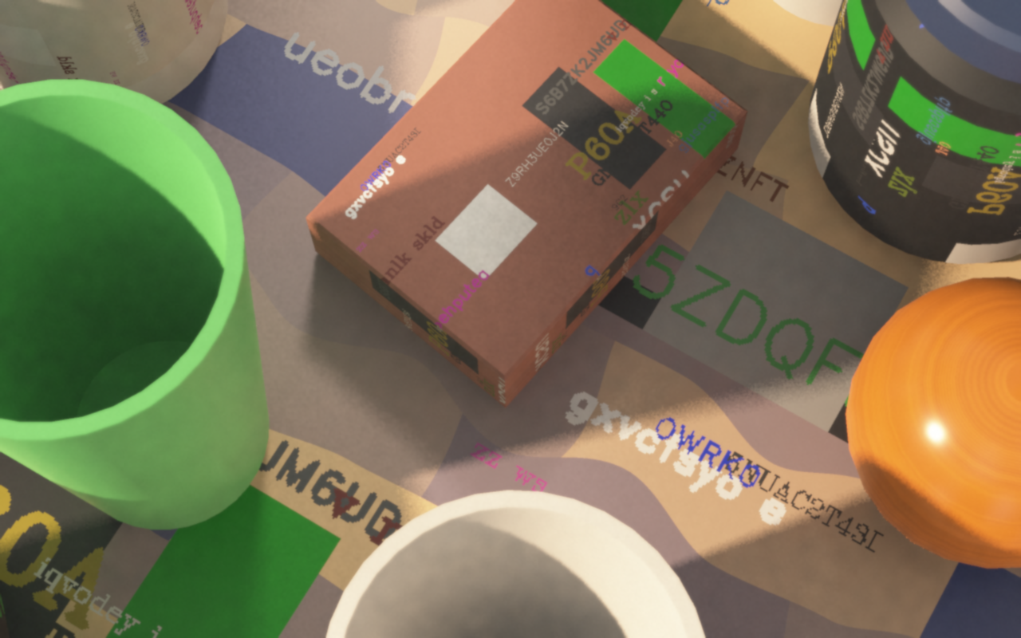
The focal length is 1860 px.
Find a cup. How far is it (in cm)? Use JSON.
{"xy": [124, 307], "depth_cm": 40.8}
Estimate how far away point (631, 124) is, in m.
0.423
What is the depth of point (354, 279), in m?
0.431
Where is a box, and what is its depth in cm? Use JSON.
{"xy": [526, 186], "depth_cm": 41.8}
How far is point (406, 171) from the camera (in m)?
0.420
